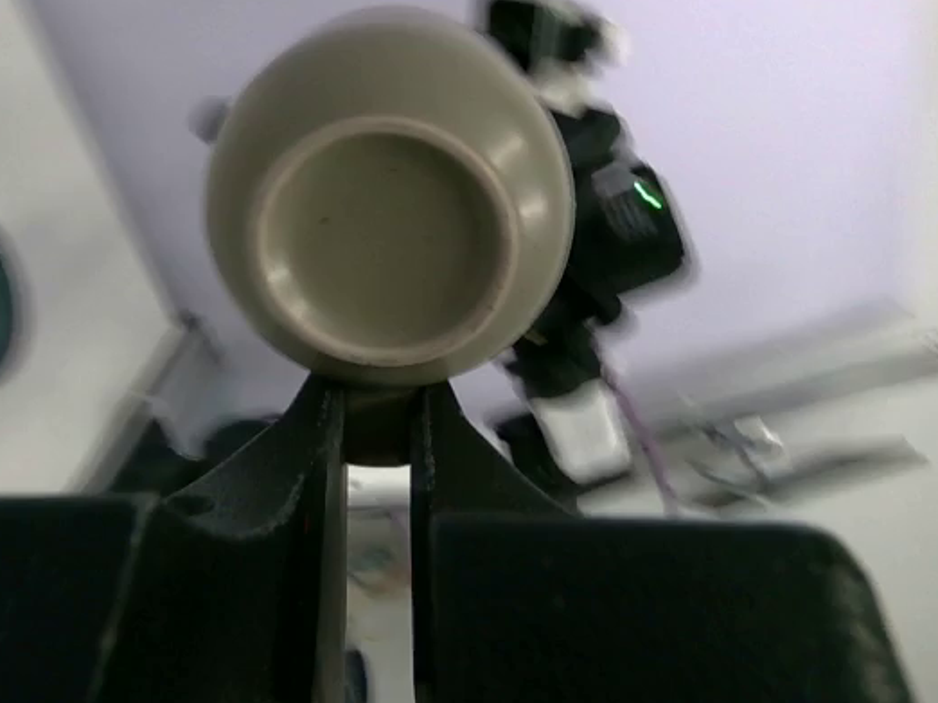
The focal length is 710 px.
Tell me if the cream-inside dark-rimmed bowl @ [392, 193] would slide into a 3.1 in opening without touching the sides.
A. Yes B. No
Answer: A
At what distance from the camera does the cream-inside dark-rimmed bowl @ [392, 193] appear?
A. 1.8 in B. 4.0 in C. 2.7 in D. 6.0 in
Answer: B
